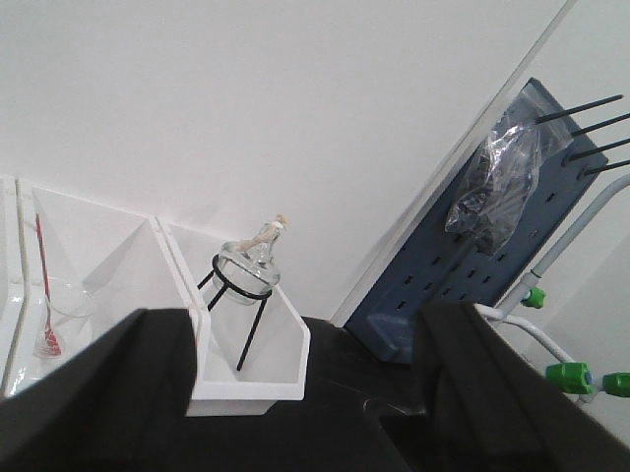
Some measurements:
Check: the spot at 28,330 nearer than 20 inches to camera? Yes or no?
Yes
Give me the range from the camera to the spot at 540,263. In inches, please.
33.6 inches
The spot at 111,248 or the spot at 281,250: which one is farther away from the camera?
The spot at 281,250
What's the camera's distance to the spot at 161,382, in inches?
3.4 inches
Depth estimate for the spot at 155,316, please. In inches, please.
4.3 inches
